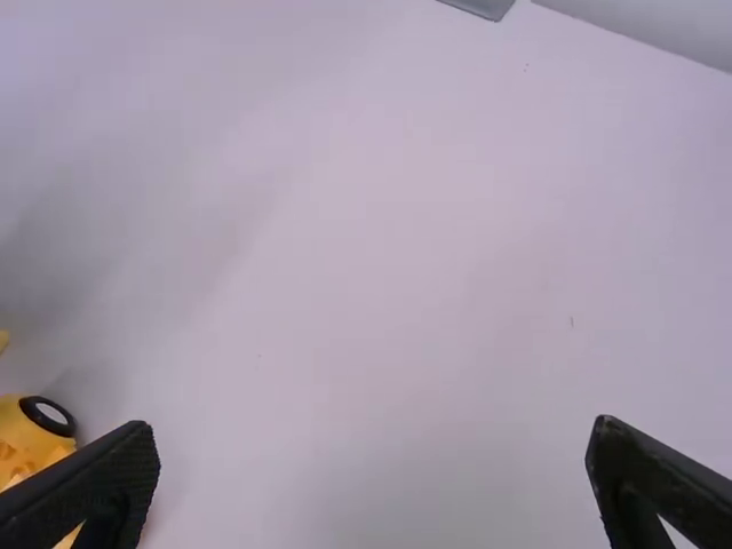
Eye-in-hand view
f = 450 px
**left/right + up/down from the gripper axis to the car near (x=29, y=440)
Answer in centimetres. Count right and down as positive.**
[-15.0, 7.6]

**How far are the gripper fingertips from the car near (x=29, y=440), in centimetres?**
18.4

